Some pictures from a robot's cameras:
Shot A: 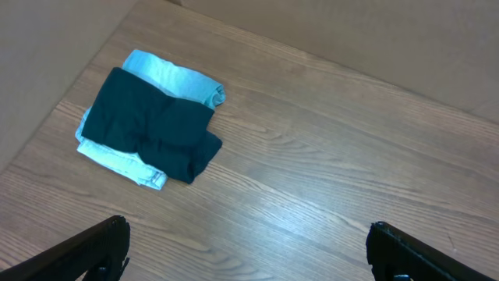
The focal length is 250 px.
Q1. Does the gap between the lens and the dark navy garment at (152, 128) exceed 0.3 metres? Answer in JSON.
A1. {"value": true}

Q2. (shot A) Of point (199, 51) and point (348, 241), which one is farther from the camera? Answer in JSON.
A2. {"value": "point (199, 51)"}

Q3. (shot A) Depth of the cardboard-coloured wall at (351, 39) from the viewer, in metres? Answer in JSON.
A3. {"value_m": 0.591}

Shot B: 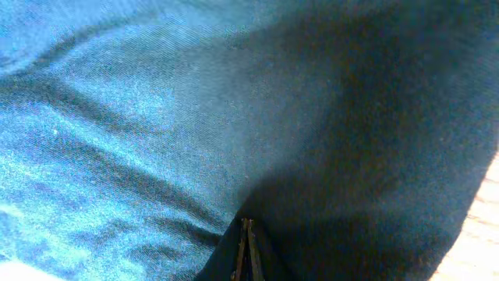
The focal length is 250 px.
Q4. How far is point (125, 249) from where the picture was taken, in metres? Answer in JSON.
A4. {"value_m": 0.113}

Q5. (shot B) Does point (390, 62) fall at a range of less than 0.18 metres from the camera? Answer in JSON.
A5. {"value": true}

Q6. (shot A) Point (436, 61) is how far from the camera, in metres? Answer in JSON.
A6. {"value_m": 0.557}

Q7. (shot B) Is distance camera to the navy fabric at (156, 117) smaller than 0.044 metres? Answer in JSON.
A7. {"value": false}

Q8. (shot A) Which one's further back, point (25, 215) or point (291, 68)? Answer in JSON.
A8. {"value": "point (291, 68)"}

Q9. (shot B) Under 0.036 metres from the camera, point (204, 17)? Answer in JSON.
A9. {"value": false}

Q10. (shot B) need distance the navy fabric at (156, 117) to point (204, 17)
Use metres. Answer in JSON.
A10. {"value_m": 0.041}

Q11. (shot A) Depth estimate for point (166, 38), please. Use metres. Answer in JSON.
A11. {"value_m": 0.666}

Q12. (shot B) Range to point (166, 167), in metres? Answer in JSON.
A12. {"value_m": 0.100}

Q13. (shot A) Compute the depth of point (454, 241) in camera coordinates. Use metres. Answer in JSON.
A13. {"value_m": 0.534}

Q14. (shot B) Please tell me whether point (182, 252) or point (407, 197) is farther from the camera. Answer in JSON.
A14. {"value": "point (182, 252)"}

